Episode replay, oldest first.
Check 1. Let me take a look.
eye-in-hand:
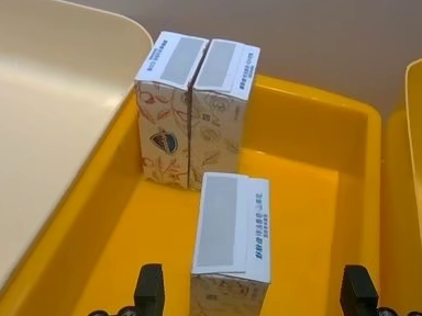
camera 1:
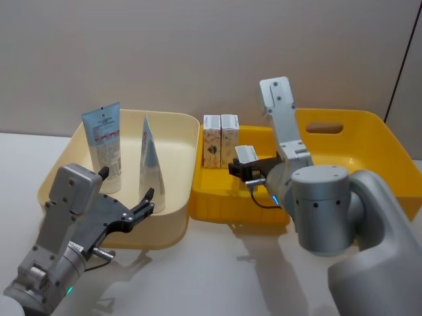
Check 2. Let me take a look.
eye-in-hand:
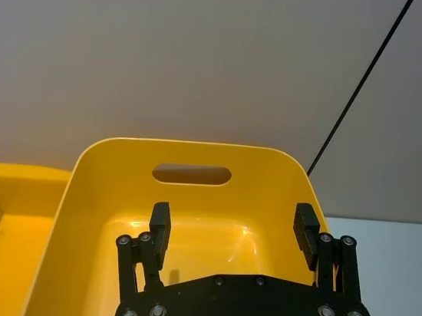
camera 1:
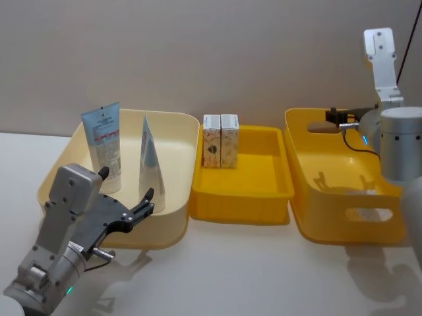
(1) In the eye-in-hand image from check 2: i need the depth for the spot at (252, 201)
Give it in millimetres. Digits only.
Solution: 343
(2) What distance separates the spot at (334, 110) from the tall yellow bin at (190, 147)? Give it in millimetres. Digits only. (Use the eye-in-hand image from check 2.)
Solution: 137
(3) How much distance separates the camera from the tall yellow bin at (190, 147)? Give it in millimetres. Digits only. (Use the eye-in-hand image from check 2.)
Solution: 286
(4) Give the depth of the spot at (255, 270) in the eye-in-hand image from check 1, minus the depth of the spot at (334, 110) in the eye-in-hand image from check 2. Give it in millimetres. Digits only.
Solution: -85
